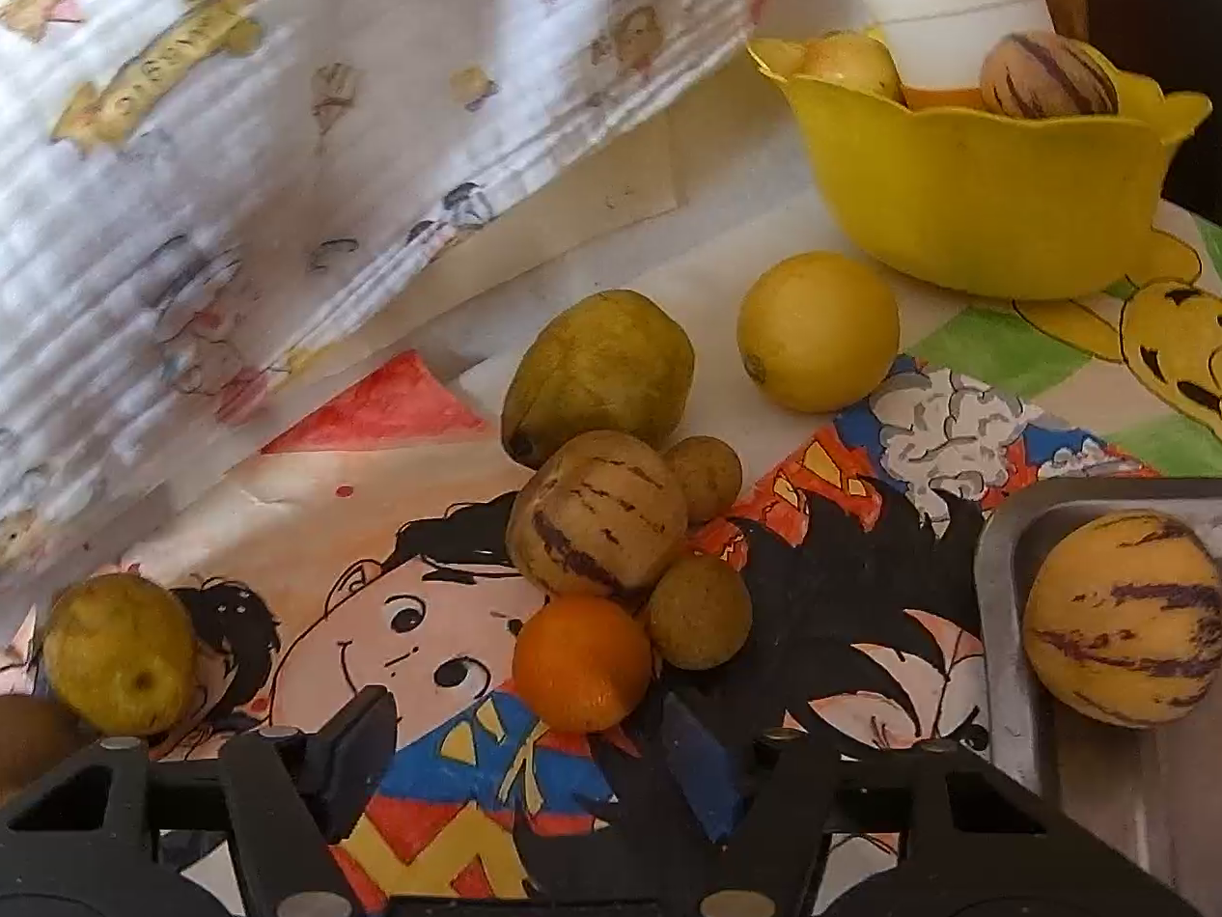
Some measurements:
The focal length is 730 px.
left or right: which way must the yellow lemon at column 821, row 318 shift to be centred horizontally in the frame? Left
With the yellow lemon as the reference, is the small orange mandarin to its left or right in the image? Left
width of the small orange mandarin less than 7 cm? True or false? True
Direction check: does moving the small orange mandarin to the brown kiwi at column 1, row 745 mean going left or right in the image? Left
